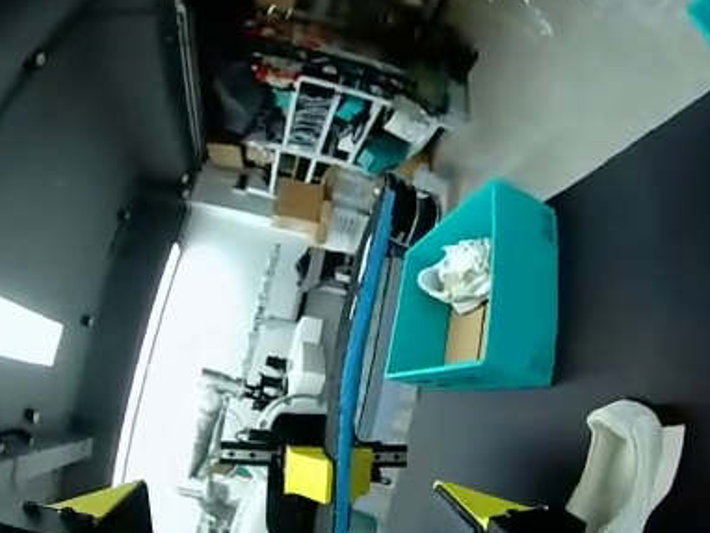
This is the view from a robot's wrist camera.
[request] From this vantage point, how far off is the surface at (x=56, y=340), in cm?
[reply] 193.5 cm.
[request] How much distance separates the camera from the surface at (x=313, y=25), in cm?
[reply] 303.4 cm.
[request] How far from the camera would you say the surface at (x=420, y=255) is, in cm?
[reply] 88.4 cm.
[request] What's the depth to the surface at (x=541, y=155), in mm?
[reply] 1944 mm.
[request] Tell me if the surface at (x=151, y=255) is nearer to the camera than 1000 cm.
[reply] Yes.
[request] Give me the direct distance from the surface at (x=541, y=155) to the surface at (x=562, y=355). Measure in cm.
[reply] 177.8 cm.
